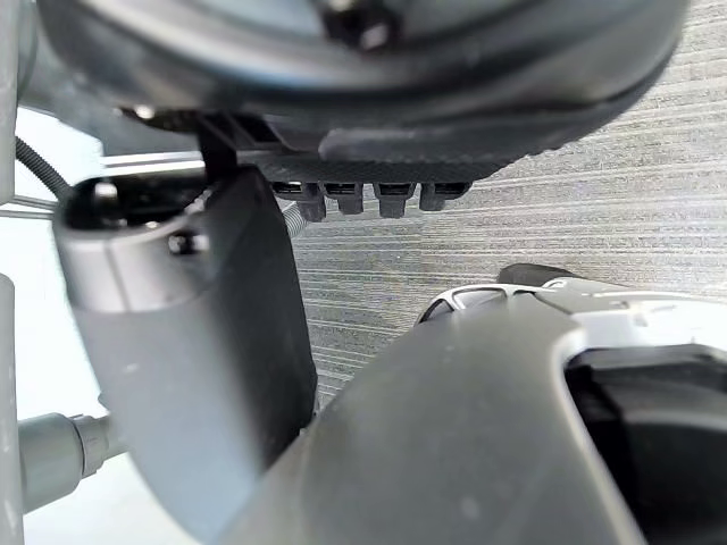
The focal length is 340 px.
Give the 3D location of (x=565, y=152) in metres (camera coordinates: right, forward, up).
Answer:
(0.301, 0.524, 0.192)

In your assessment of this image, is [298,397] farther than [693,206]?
No

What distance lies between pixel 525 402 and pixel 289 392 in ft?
0.151

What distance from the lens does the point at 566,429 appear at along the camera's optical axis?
2.45 inches

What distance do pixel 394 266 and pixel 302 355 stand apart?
61.0 centimetres

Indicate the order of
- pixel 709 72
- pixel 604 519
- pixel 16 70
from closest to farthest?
pixel 604 519 → pixel 16 70 → pixel 709 72

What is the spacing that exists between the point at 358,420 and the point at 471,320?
4.3 centimetres

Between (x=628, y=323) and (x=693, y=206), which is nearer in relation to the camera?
(x=628, y=323)

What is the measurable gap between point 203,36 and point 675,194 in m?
0.614

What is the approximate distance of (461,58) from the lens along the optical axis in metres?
0.046

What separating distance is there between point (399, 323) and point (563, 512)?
24.62 inches

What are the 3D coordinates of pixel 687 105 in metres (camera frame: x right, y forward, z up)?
(0.431, 0.452, 0.234)

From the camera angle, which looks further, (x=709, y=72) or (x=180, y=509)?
(x=709, y=72)

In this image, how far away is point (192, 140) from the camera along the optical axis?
2.18 inches

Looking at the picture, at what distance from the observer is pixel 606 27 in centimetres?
4.7

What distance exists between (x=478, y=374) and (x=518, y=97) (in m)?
0.054

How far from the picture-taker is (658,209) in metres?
0.472

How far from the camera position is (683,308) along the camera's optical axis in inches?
5.06

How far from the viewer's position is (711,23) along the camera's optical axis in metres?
0.432

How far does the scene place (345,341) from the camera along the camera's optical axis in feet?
2.416

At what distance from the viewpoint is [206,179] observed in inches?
2.24

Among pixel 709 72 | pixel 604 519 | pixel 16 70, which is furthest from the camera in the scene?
pixel 709 72

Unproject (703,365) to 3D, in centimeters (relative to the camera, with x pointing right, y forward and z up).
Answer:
(6.6, 6.6, -1.7)
